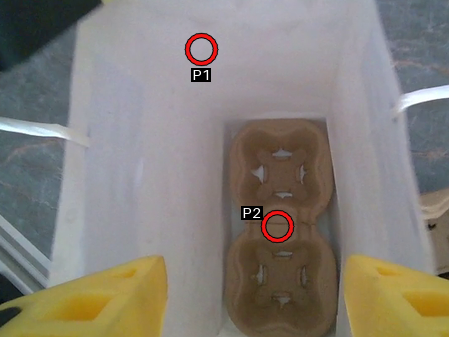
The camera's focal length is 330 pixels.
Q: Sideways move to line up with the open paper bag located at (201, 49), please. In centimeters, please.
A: 3.2 cm left to line up with the open paper bag located at (201, 49).
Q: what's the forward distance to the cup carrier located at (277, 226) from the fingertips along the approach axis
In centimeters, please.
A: 18.8 cm ahead.
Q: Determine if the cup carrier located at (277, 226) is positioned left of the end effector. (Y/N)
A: N.
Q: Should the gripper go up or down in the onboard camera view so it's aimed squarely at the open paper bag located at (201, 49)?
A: Up, in its own frame.
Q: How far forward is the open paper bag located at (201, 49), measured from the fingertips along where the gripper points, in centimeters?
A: Around 13.3 cm to go.
